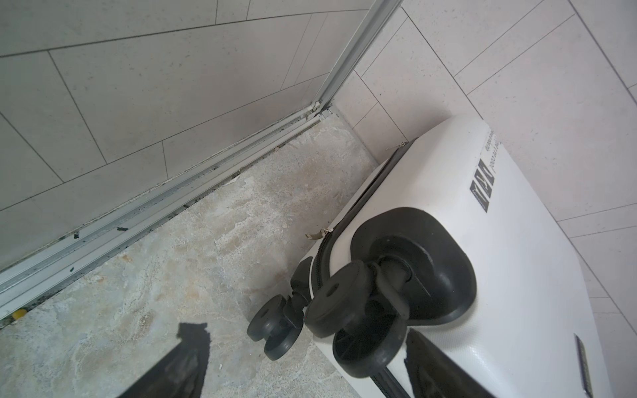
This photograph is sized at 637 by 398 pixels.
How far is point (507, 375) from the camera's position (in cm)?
14.4

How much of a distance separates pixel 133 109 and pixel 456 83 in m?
0.48

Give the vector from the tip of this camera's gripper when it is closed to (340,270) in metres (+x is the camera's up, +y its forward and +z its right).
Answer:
(0.006, 0.080, 0.025)

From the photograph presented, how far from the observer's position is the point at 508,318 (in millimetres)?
166

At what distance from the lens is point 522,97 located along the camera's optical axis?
1.194ft

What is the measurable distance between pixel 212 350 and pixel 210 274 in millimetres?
80

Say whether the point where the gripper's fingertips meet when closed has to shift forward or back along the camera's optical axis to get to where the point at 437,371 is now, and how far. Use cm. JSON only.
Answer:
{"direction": "back", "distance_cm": 2.2}

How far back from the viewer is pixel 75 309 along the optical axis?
21.8cm

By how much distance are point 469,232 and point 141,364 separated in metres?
0.33

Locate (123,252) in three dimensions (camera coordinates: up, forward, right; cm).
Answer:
(-4.5, 25.1, -20.8)

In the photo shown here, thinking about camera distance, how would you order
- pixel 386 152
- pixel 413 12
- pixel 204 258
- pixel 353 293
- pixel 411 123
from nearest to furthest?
pixel 353 293
pixel 204 258
pixel 413 12
pixel 411 123
pixel 386 152

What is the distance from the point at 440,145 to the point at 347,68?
0.30 m

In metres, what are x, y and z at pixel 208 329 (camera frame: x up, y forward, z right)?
(-0.132, 0.263, -0.118)

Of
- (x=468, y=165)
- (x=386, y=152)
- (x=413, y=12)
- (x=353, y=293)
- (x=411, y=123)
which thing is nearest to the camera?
(x=353, y=293)

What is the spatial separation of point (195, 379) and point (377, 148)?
545 mm

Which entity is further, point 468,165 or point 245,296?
point 245,296

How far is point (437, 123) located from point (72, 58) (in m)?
0.51

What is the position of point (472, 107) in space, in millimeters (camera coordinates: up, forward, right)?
(171, 401, 295)

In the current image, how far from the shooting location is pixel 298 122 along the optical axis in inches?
18.43

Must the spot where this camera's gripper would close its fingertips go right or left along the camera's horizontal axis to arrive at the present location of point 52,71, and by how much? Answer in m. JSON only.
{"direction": "left", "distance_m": 0.155}

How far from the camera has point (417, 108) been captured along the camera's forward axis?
450 millimetres

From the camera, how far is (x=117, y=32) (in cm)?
14.7

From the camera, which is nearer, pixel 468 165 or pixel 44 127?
pixel 44 127

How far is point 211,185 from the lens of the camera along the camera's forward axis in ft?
1.08

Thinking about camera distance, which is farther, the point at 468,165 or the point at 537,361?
the point at 468,165

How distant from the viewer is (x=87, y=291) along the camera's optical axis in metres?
0.23

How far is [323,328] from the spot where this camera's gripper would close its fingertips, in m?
0.05
